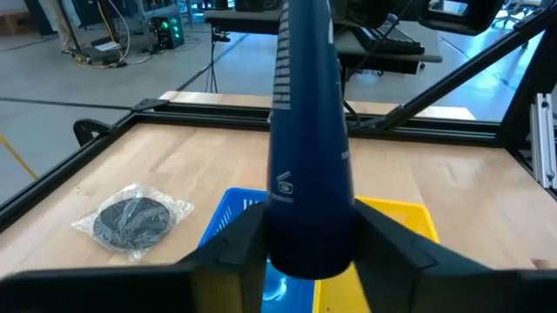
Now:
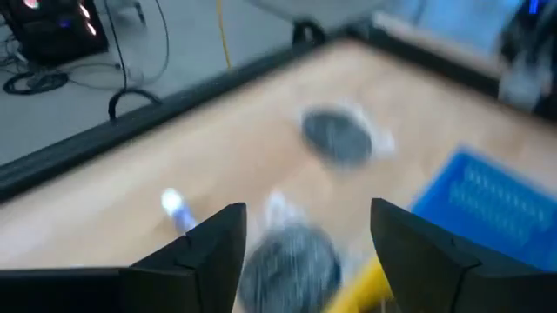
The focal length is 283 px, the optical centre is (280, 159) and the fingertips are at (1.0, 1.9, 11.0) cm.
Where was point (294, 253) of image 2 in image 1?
out of view
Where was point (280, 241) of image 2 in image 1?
out of view
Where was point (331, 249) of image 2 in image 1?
out of view
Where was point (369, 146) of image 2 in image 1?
[168, 218]
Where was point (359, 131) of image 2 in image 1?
[157, 208]
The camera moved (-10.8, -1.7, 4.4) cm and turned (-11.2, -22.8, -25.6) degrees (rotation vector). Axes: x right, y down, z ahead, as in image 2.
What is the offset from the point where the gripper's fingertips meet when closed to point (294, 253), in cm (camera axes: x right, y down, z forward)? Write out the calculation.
Match in image 1: out of view, so can't triangulate
Depth ~ 23.9 cm
Right of the camera = (x - centre x) * depth / focal length = (294 - 280) * 23.9 / 283 = 1.2 cm
Down from the camera = (y - centre y) * depth / focal length = (253 - 159) * 23.9 / 283 = 7.9 cm
From the fingertips = (right, down, depth) - fingertips = (1.2, 7.9, 23.9) - (1.0, 1.9, 11.0) = (0.2, 6.0, 12.9) cm
If I closed now, would that point be between the fingertips? no
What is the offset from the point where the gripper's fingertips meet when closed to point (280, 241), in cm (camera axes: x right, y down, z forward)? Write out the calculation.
Match in image 1: out of view, so can't triangulate
Depth ~ 24.7 cm
Right of the camera = (x - centre x) * depth / focal length = (280 - 280) * 24.7 / 283 = 0.0 cm
Down from the camera = (y - centre y) * depth / focal length = (241 - 159) * 24.7 / 283 = 7.2 cm
From the fingertips = (right, down, depth) - fingertips = (0.0, 7.2, 24.7) - (1.0, 1.9, 11.0) = (-1.0, 5.3, 13.7) cm
If I closed now, would that point be between the fingertips? no
